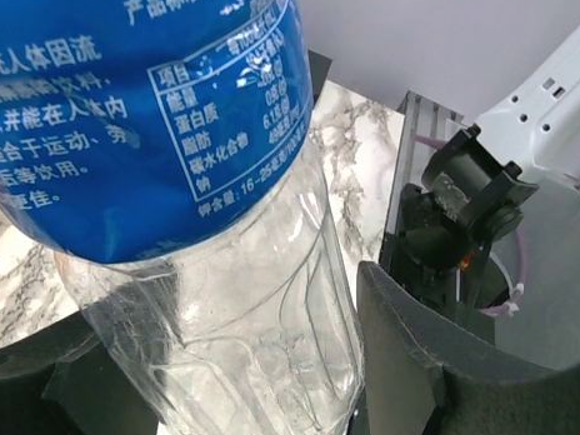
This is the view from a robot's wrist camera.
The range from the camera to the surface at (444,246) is 469 mm.
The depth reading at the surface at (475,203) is 404 mm.
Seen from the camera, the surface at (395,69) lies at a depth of 709 mm.
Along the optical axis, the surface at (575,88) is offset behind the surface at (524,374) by 291 mm.
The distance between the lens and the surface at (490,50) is 656 mm.
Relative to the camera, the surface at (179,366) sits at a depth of 106 mm.
